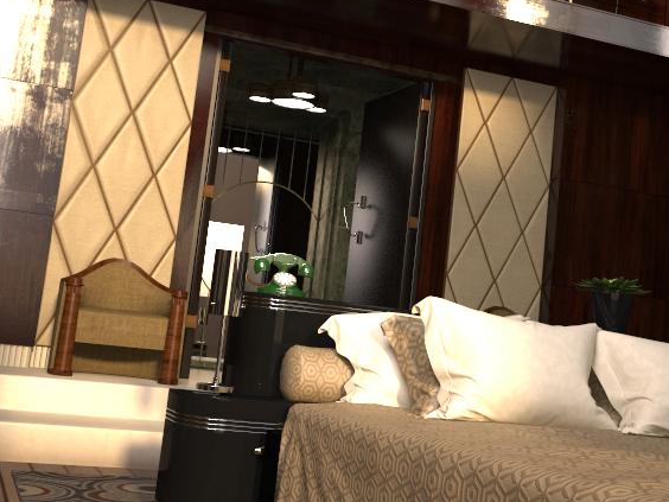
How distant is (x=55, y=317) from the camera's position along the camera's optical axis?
470 centimetres

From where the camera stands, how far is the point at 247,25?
5.59m

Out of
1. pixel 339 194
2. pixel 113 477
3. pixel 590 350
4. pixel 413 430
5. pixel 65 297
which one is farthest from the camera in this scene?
pixel 339 194

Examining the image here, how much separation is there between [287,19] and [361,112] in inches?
73.9

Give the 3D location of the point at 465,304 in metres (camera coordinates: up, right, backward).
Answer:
(-0.29, 0.72, -5.79)

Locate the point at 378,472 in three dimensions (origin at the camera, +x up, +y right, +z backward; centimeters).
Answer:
(-45, 9, -217)

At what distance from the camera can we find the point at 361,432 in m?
2.31

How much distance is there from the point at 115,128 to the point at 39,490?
235cm

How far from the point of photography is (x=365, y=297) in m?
6.26

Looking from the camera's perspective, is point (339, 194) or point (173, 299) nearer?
point (173, 299)

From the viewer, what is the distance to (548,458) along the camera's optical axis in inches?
70.3

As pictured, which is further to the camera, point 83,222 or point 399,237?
point 399,237

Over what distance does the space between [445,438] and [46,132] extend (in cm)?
350

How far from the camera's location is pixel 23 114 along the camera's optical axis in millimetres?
4970

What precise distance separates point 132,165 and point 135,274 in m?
0.56

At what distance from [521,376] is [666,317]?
365cm

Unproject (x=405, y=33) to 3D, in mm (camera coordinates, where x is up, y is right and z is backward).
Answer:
(1162, 378, -5566)

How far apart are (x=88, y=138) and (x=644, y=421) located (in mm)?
3349

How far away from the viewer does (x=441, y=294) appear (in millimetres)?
5793

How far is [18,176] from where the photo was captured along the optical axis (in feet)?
16.3

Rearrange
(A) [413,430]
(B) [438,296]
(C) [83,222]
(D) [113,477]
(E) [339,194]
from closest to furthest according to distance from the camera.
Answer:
1. (A) [413,430]
2. (D) [113,477]
3. (C) [83,222]
4. (B) [438,296]
5. (E) [339,194]

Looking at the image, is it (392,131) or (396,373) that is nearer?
(396,373)

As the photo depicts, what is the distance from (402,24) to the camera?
5.40m
